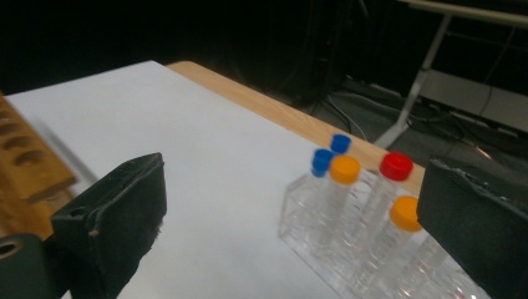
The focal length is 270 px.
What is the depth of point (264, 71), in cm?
160.2
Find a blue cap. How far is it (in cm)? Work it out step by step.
Position in the image: (323, 155)
Edge pixels: (315, 176), (326, 148)
Size in the image = sqrt((326 - 315)^2 + (176 - 148)^2) = 30 px
Real size ≈ 2.4 cm
Depth = focal length * real size / size in the image = 270 * 2.4 / 30 = 21.6 cm
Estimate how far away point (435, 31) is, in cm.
165.4
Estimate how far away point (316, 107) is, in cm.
180.9
